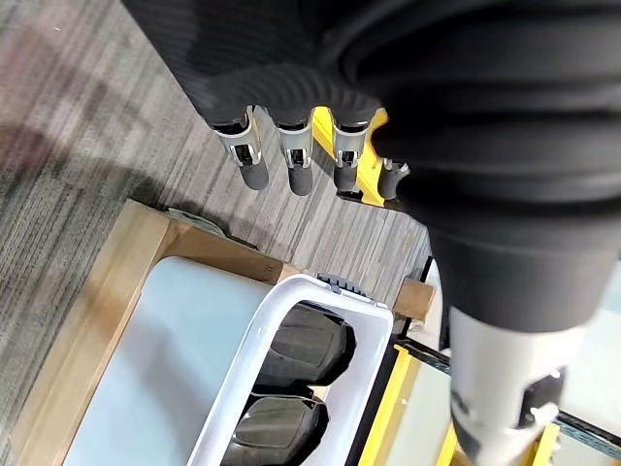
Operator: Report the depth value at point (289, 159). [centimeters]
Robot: Roughly 16.4cm.
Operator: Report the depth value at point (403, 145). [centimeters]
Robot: Roughly 6.0cm.
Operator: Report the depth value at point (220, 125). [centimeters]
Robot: Roughly 11.9cm.
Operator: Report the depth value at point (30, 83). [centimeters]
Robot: Roughly 46.6cm.
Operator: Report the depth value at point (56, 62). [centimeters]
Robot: Roughly 48.2cm.
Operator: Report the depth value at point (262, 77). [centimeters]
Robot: Roughly 7.6cm.
